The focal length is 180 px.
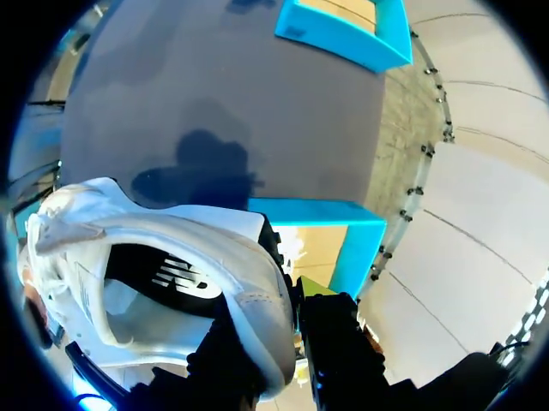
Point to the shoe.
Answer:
(172,274)

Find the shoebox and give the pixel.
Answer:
[347,226]

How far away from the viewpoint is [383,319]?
160.9 cm

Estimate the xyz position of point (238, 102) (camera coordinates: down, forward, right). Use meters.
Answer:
(-0.229, 0.322, -0.101)

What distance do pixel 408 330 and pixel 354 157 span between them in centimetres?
192.9

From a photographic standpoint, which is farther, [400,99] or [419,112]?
[419,112]

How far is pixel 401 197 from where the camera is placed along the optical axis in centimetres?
164.7

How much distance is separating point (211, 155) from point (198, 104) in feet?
0.389

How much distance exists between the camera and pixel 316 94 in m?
0.357

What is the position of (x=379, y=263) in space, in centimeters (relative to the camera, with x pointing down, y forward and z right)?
(65.4, 196.3, 114.9)

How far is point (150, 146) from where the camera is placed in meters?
0.297

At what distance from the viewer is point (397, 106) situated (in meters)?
1.232

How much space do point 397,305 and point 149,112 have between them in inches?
91.82

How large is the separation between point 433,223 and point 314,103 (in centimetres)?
181.4

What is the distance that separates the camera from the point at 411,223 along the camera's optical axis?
1.692m

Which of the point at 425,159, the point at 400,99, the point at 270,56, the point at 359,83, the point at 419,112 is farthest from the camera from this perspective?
the point at 425,159

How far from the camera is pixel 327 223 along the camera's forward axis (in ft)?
1.075

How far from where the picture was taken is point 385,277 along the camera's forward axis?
1.825m
